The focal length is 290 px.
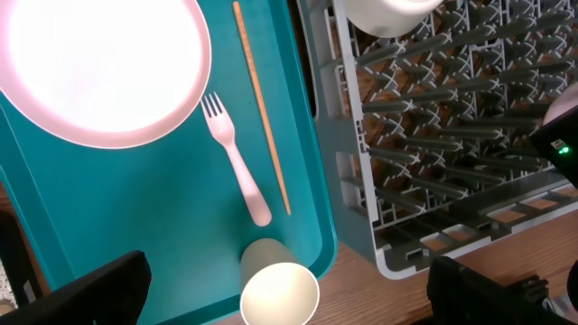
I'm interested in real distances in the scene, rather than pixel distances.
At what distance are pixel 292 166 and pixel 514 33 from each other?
1.120ft

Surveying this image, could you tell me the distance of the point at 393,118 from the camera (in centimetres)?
35.1

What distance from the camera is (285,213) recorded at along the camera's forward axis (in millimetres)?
353

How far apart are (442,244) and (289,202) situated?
17.6cm

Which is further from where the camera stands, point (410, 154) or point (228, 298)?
point (228, 298)

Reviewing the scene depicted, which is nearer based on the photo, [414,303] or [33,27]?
[33,27]

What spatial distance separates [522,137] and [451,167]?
0.129 meters

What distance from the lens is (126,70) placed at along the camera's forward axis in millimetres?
283

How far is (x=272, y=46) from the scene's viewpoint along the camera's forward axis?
32.0 cm

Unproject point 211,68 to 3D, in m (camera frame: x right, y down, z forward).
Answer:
(-0.082, -0.099, 0.307)

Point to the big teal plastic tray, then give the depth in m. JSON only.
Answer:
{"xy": [136, 217], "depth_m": 0.309}

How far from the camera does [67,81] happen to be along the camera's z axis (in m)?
0.272

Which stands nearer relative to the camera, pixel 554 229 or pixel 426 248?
pixel 426 248

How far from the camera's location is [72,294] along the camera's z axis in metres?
0.064

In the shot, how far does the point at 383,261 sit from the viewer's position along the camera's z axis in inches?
11.18

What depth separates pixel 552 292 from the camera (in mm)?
503

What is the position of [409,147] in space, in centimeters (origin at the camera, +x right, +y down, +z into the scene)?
(15.4, -2.0, 37.7)

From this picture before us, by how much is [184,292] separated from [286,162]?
191mm
